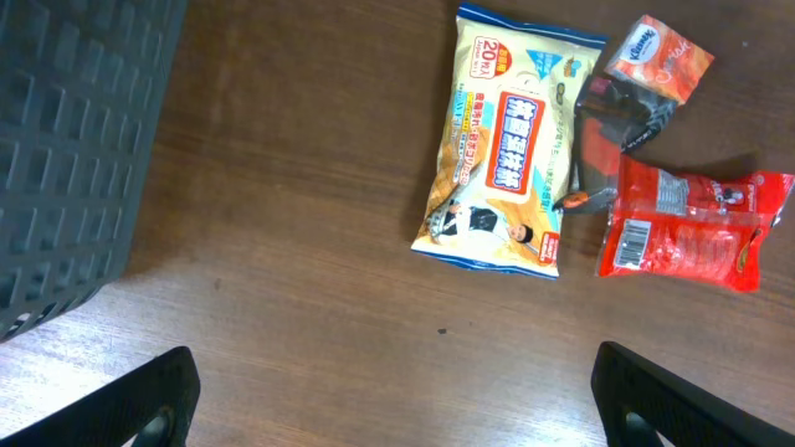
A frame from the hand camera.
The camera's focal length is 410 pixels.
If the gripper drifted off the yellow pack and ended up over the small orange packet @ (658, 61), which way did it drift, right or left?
right
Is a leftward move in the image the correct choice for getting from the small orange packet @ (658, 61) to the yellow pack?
yes
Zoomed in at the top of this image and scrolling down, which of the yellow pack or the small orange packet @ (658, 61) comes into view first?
the small orange packet
